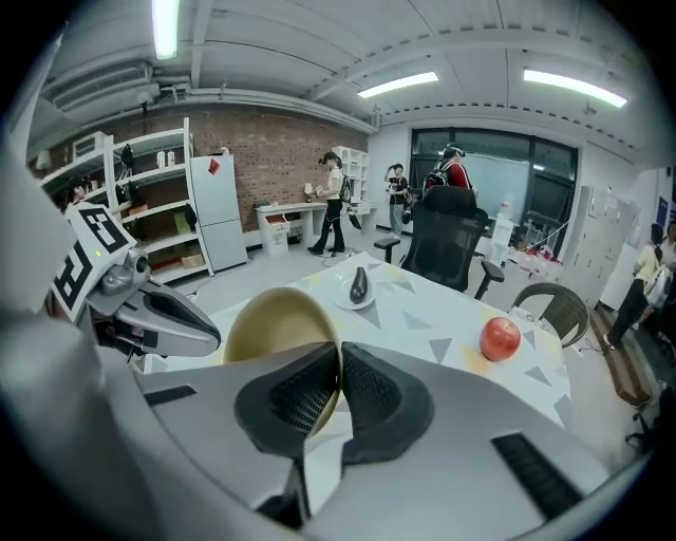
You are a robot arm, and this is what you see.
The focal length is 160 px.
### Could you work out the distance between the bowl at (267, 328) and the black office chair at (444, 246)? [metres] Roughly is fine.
1.14 metres.

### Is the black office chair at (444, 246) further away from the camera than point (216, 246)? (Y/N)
N.

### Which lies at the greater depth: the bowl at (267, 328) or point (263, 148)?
Point (263, 148).

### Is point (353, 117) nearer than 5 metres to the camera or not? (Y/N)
Y.

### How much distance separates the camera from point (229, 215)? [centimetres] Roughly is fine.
182 centimetres.

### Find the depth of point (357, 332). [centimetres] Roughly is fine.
30 centimetres.

